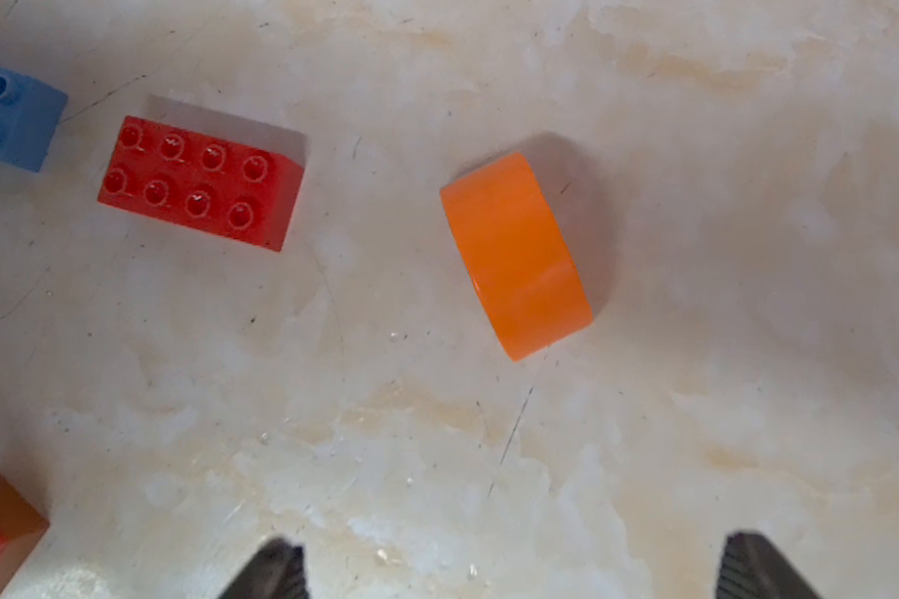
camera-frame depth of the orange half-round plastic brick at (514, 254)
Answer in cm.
about 22.2 centimetres
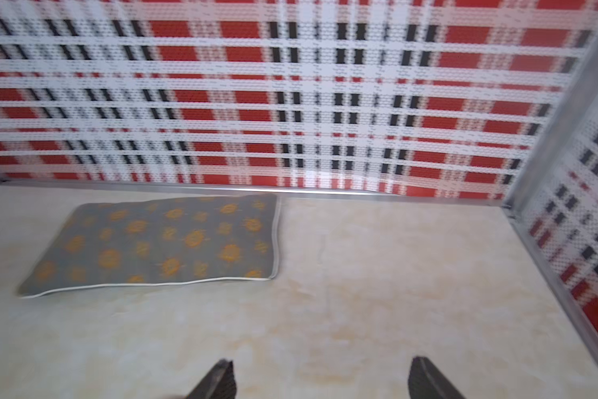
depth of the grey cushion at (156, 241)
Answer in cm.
about 41.0 centimetres
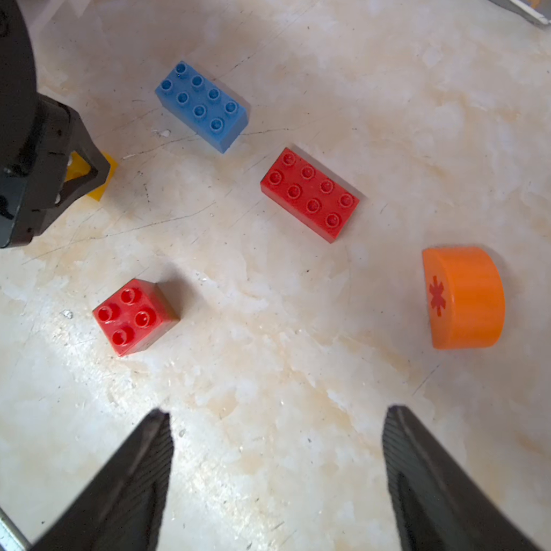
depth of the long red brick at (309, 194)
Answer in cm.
about 25.5 centimetres
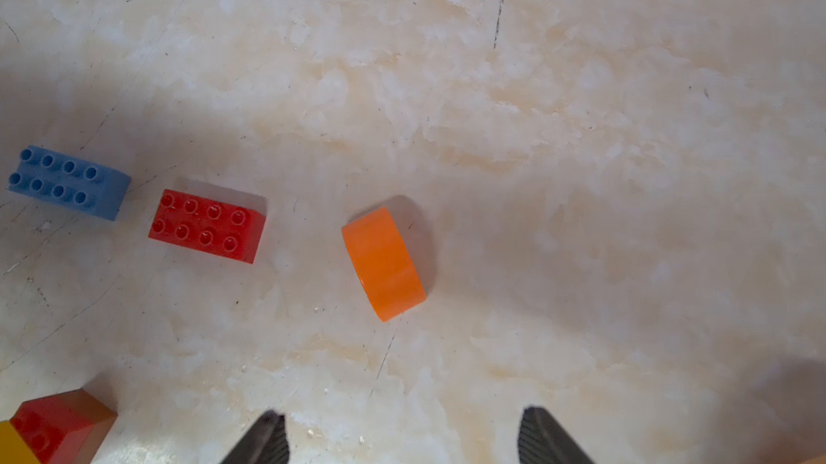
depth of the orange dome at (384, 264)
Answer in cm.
about 23.1 centimetres
